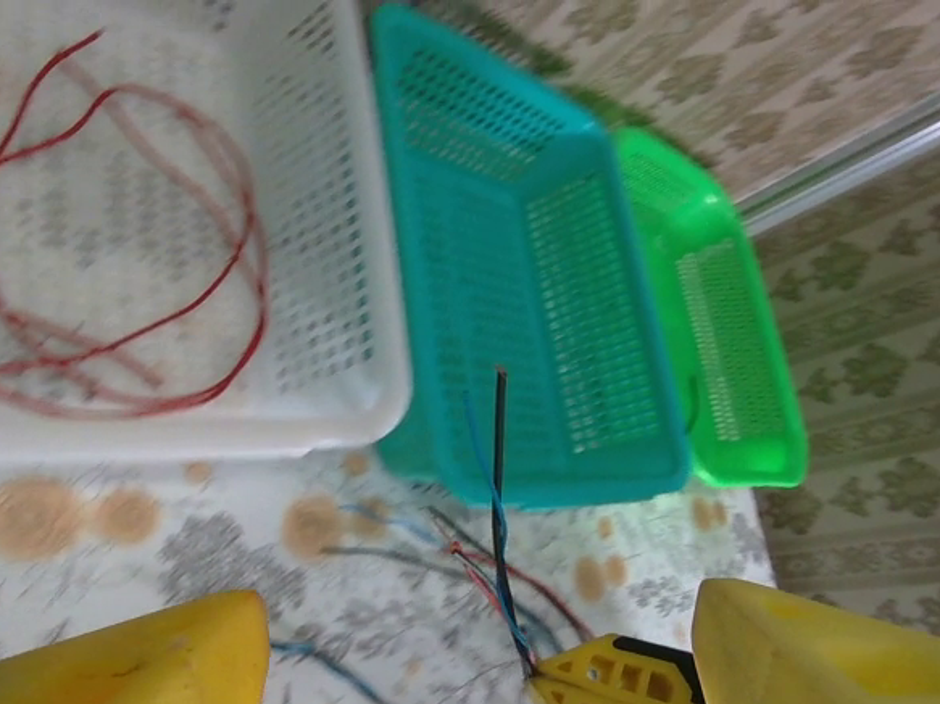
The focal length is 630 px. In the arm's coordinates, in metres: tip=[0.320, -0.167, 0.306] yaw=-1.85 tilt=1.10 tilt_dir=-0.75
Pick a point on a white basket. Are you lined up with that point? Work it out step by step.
White basket: pixel (102, 248)
Spot straight below the gripper: (71, 675)
Error right in the image ≈ -0.041 m, ignoring height (the point only appears right of the landing spot because of the viewpoint)
Error up in the image ≈ 0.216 m
Image right, in the arm's axes = (cos(yaw), sin(yaw)) = (cos(-1.85), sin(-1.85)) = (-0.276, -0.961)
Image up, in the arm's axes = (-sin(yaw), cos(yaw)) = (0.961, -0.276)
Move = error right × image right + error up × image up = -0.041 × (-0.276, -0.961) + 0.216 × (0.961, -0.276) = (0.219, -0.020) m
New position = tip + move = (0.320, -0.167) + (0.219, -0.020) = (0.539, -0.187) m
Distance to move = √(0.219² + (-0.020)²) = 0.220 m
Lined up (within 0.02 m)? 0.220 ≥ 0.02, so no
